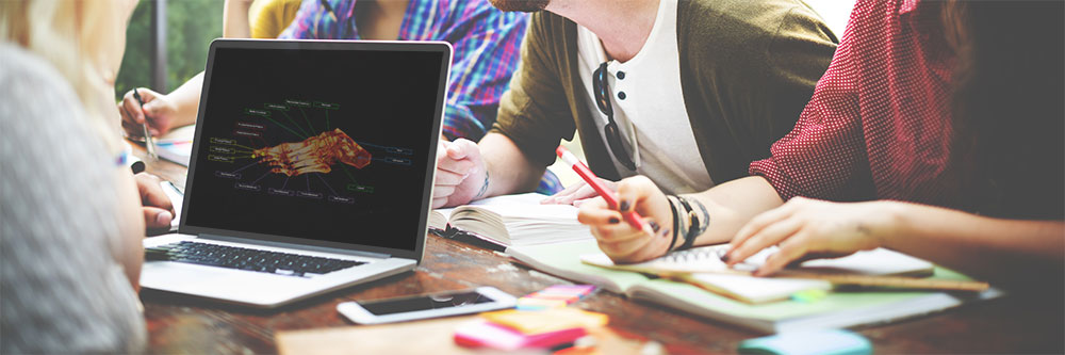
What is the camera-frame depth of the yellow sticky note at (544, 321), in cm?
56.0
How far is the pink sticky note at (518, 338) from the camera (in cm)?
53.5
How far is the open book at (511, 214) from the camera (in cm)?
93.9
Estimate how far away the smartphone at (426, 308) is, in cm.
64.7
